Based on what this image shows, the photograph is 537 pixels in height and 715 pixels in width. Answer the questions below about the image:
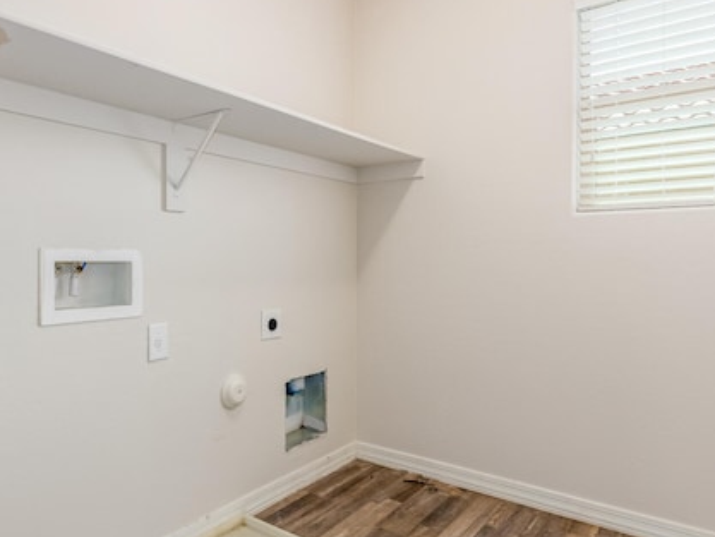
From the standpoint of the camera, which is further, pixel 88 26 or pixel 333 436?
pixel 333 436

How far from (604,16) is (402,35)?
3.12ft

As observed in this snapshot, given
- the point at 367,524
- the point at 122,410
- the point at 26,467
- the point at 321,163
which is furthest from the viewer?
the point at 321,163

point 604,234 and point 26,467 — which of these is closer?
point 26,467

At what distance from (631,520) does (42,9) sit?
285cm

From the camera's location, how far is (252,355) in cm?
227

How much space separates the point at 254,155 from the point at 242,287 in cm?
58

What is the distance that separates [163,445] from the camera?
1.88m

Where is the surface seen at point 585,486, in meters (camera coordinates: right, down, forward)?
(0.95, 0.92, 2.36)

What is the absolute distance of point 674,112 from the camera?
2.19m

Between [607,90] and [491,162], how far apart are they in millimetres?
537

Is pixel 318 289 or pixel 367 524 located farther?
pixel 318 289

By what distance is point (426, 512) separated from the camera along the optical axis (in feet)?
7.71

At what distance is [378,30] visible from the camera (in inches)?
113

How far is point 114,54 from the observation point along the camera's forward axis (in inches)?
48.9

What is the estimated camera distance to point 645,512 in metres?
2.24

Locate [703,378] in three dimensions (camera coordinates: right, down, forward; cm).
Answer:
(129, 41, 213)

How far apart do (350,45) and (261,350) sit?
1.80 meters

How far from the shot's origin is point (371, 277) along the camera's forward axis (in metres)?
2.91

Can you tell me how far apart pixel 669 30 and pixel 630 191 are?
64 cm

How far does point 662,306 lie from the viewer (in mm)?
2190

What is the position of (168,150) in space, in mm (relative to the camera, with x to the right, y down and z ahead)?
(-702, -438, 1865)

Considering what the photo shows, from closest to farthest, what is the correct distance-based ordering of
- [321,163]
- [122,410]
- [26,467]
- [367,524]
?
[26,467] < [122,410] < [367,524] < [321,163]
